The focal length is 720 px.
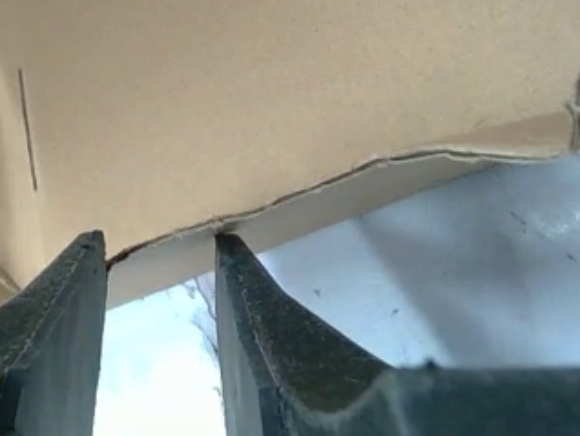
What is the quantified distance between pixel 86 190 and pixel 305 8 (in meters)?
0.130

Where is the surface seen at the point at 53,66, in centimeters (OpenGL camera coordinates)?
(-9.9, 6.4, -28.7)

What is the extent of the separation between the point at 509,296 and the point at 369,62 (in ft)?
0.191

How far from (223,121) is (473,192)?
8.0 cm

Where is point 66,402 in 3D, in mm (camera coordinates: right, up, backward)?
(-31, -25, -97)

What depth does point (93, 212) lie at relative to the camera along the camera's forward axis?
0.879 ft

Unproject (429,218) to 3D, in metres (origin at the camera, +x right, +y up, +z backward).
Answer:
(0.031, 0.000, -0.166)

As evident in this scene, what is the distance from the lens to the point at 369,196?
0.156 metres

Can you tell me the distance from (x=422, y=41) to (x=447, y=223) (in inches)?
1.58

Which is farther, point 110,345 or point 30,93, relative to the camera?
point 30,93

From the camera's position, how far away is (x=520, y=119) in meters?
0.139

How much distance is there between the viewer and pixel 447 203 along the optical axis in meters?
0.163

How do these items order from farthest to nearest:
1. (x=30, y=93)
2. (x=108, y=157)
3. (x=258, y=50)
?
(x=30, y=93), (x=108, y=157), (x=258, y=50)

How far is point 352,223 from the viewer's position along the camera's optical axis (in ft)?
0.593

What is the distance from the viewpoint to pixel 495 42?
141mm

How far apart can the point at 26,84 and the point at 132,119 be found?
9.2cm

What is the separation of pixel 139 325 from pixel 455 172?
138mm

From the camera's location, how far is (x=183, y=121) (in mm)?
224

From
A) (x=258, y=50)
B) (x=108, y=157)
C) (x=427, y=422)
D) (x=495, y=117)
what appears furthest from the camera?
(x=108, y=157)

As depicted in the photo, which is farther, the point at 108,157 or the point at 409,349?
the point at 108,157

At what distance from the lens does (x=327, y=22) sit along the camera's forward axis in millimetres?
174

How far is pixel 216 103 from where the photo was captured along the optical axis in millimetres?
211

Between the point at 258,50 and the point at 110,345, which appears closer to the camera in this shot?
the point at 258,50
